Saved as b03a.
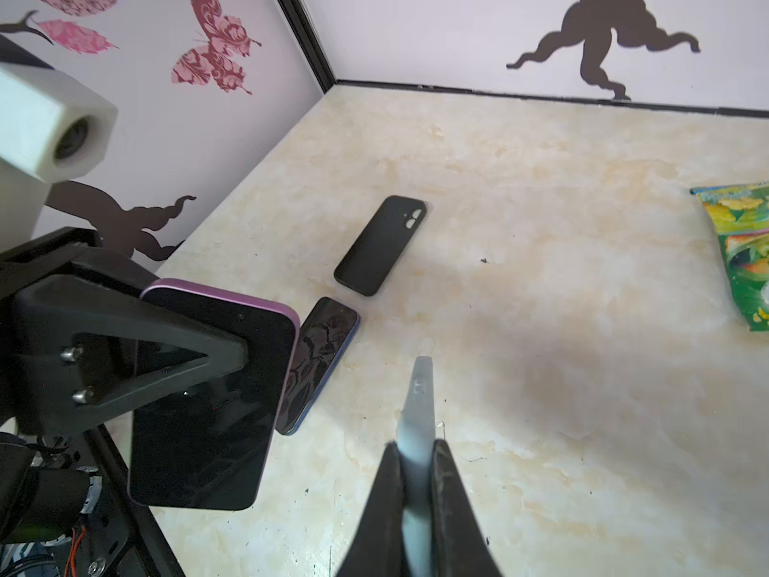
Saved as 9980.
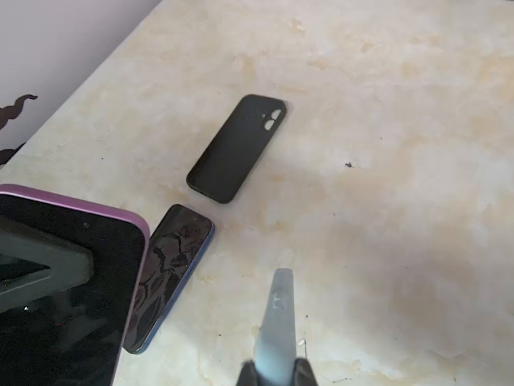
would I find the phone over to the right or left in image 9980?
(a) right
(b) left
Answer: (b) left
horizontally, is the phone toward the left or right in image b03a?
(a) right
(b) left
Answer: (b) left
